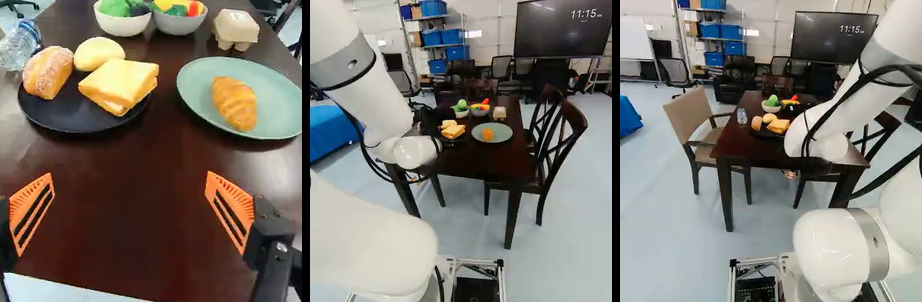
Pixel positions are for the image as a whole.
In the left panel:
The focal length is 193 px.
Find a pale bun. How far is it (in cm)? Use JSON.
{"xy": [99, 52], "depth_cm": 39.9}
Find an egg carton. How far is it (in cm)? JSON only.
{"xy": [237, 30], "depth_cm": 48.9}
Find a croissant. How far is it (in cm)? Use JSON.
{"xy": [237, 103], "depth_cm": 32.9}
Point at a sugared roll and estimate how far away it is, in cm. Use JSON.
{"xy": [48, 72], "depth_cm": 34.3}
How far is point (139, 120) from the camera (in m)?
0.342
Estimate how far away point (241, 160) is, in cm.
29.2
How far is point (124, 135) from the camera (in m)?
0.316
